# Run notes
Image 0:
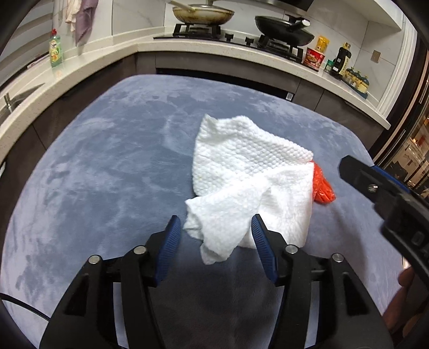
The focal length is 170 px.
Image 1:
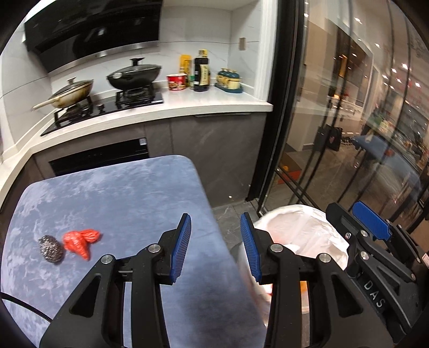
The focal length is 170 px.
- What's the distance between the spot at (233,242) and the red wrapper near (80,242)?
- Roughly 97.6 centimetres in a straight line.
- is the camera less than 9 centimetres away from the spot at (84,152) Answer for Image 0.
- no
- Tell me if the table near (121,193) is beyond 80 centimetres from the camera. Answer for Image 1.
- no
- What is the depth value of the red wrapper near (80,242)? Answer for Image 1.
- Somewhere near 21.5 centimetres.
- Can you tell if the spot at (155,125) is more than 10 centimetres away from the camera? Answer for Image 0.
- yes
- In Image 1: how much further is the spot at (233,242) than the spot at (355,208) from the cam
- It's 92.0 centimetres deeper.
